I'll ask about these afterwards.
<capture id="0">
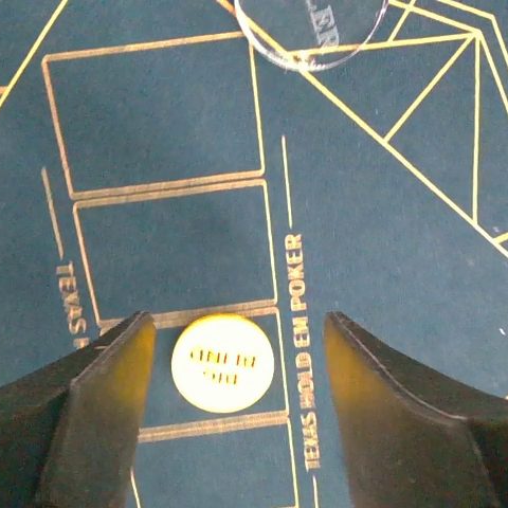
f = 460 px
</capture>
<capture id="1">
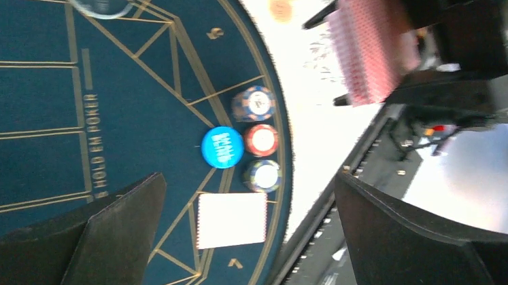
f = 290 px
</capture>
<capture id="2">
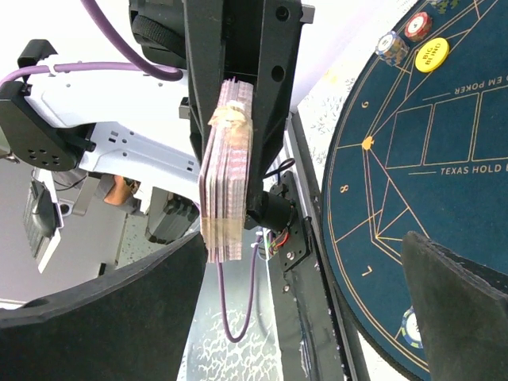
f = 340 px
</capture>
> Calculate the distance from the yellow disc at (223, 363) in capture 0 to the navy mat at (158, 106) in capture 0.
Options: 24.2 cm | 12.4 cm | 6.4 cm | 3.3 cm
12.4 cm
